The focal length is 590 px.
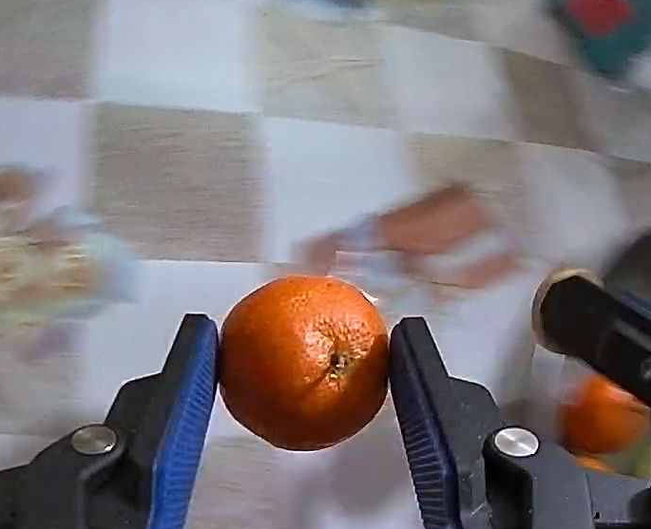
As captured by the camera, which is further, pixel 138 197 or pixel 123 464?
pixel 138 197

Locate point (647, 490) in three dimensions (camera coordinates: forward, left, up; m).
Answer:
(0.075, -0.049, -0.036)

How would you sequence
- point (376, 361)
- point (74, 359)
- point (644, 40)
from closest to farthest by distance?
point (376, 361) → point (74, 359) → point (644, 40)

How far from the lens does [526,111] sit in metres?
0.289

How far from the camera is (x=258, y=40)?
0.239 m

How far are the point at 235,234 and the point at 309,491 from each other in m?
0.096

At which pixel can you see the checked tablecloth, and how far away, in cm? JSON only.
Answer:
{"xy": [183, 164], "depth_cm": 21.1}

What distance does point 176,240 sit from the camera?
20.2 cm

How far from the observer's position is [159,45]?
0.220 meters

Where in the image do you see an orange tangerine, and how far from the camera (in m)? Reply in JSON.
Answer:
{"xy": [304, 361], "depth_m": 0.116}

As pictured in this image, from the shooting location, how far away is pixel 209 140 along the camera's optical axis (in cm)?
21.7

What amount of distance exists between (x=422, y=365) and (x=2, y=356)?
137mm

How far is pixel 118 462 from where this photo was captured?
3.14 inches

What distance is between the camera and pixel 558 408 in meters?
0.239

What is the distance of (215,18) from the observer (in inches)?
9.24

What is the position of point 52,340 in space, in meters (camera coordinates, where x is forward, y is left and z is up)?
(0.176, 0.088, -0.027)

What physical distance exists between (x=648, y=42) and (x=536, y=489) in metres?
0.329

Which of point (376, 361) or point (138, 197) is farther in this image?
point (138, 197)

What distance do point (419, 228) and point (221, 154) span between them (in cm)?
8.7
